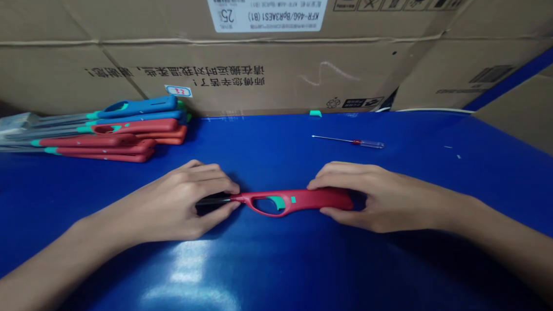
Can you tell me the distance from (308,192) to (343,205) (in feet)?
0.157

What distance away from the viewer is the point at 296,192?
20.6 cm

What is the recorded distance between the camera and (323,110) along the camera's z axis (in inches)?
14.31

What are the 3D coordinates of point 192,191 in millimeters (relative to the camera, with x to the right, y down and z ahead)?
(-75, 42, 140)

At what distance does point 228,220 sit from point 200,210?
0.040m

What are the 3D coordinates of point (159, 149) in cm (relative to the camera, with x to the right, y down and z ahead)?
(-20.5, -1.5, 26.6)

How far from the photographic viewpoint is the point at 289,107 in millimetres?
344

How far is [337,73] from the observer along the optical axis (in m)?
0.275

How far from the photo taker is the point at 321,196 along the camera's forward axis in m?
0.206

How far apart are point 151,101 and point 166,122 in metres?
0.064

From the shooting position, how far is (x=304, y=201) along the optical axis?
201 mm

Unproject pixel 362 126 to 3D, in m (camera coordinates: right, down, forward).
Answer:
(0.222, -0.100, 0.410)

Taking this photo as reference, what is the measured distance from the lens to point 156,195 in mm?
138

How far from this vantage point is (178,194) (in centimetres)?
13.6

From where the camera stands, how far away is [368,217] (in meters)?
0.157

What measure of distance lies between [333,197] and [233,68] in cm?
30.4
